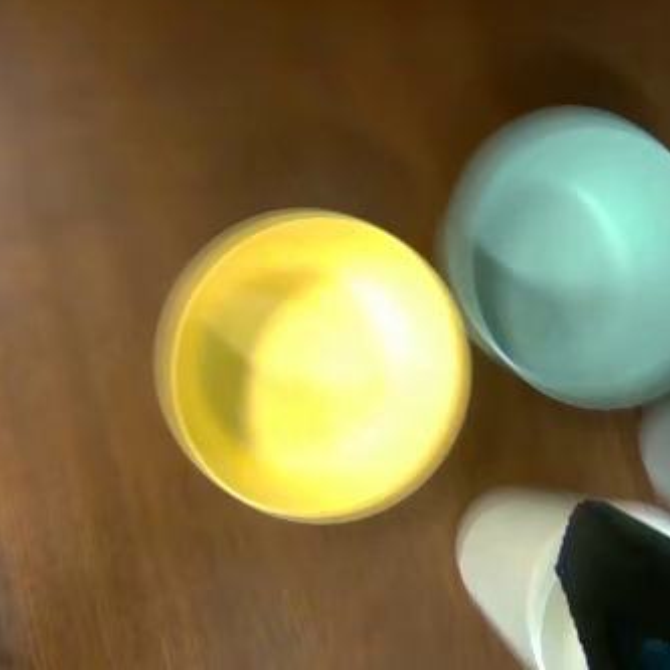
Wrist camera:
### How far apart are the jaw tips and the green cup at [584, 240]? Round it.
0.29 metres

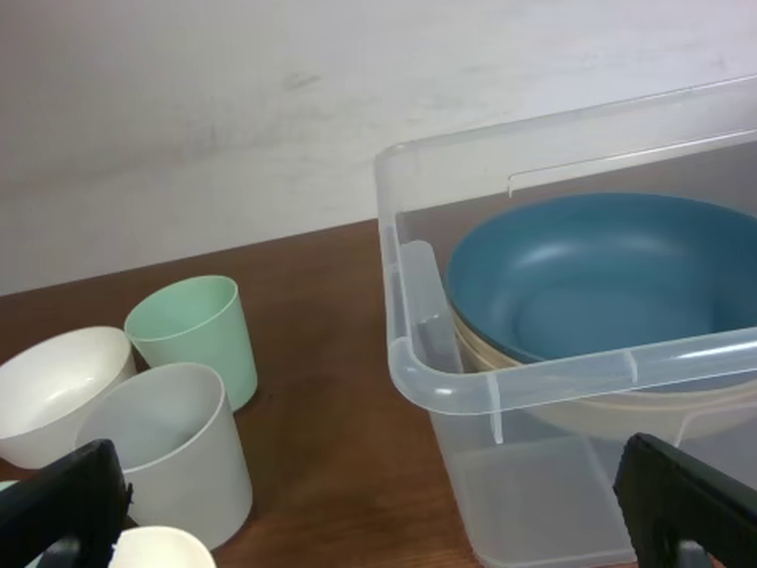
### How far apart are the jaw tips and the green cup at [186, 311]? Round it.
0.31 metres

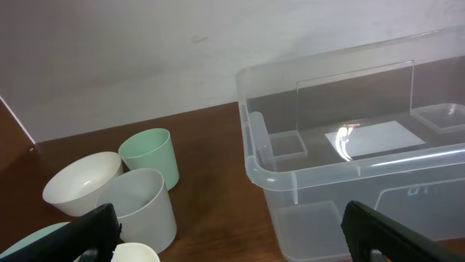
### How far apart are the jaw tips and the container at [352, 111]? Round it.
0.39 metres

